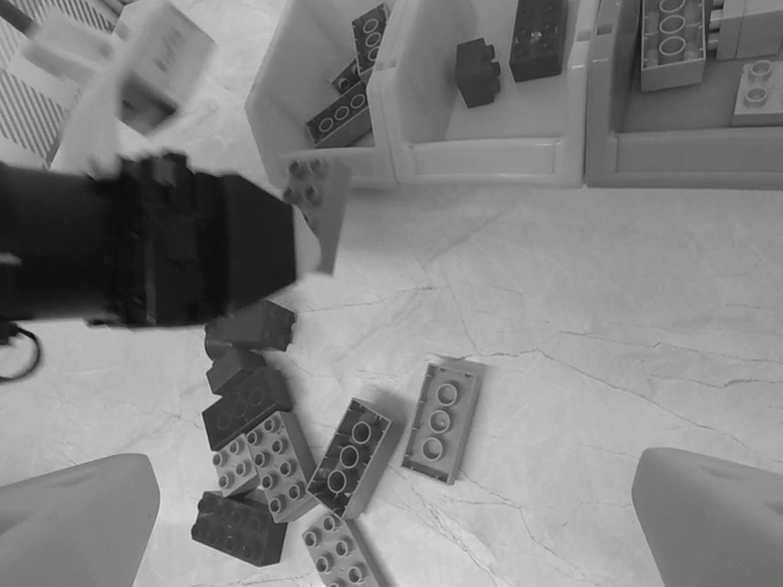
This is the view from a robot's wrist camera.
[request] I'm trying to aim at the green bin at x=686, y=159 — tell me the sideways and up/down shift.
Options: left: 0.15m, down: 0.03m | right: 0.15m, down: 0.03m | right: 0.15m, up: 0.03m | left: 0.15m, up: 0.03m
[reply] right: 0.15m, up: 0.03m
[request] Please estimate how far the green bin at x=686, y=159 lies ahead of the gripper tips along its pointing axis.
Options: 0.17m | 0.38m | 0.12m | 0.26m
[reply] 0.17m
